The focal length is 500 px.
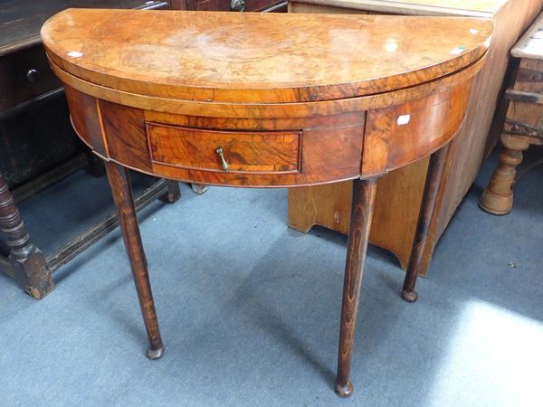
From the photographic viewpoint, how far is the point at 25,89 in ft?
4.00

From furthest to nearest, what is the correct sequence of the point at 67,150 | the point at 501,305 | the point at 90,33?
the point at 67,150 → the point at 501,305 → the point at 90,33

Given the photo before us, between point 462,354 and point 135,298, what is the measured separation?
0.94 metres

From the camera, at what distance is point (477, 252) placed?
1.67 m

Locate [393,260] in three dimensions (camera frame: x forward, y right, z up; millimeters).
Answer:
(1640, 398, -185)

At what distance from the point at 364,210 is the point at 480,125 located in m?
0.84

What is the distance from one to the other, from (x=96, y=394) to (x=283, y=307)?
1.80ft

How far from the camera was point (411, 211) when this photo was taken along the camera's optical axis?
148 cm

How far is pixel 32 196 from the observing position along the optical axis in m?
1.97

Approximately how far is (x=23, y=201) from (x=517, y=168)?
2.00 m

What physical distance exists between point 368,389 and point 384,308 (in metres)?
0.29

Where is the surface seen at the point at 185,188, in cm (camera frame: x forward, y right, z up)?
(203, -35, 6)

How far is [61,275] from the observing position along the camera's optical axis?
1.61m

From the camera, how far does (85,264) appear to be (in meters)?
1.65

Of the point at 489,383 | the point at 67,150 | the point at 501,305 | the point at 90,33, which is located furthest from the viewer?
the point at 67,150

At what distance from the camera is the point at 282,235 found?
68.8 inches

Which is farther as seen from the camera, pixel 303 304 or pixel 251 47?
pixel 303 304

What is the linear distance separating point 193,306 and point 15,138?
98cm

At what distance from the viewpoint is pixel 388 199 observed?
1505mm

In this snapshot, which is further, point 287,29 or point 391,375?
point 391,375

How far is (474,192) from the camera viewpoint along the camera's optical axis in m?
1.97

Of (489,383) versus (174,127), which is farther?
(489,383)

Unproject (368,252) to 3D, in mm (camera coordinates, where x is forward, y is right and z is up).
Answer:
(1678, 326, -165)
